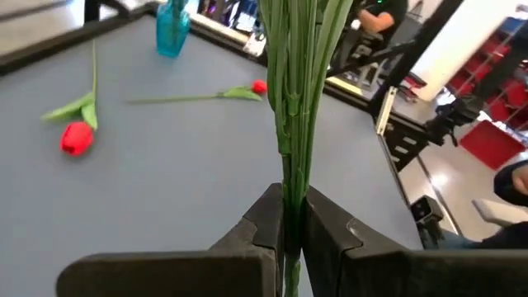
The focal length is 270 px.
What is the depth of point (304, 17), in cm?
7.6
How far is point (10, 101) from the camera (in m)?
0.362
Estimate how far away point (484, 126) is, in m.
3.511
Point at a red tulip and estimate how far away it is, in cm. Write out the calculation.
Location: (77, 135)
Endpoints: (70, 153), (85, 122)
Span in pixels = √((85 − 70)² + (153 − 122)²) = 34 px
True span ≈ 4.4 cm
Depth = focal length × true span / span in pixels = 270 × 4.4 / 34 = 34.9 cm
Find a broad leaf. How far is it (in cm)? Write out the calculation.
Location: (72, 107)
Endpoints: (47, 120), (94, 97)
Span in pixels = √((94 − 47)² + (120 − 97)²) = 52 px
True span ≈ 7.4 cm
Depth = focal length × true span / span in pixels = 270 × 7.4 / 52 = 38.4 cm
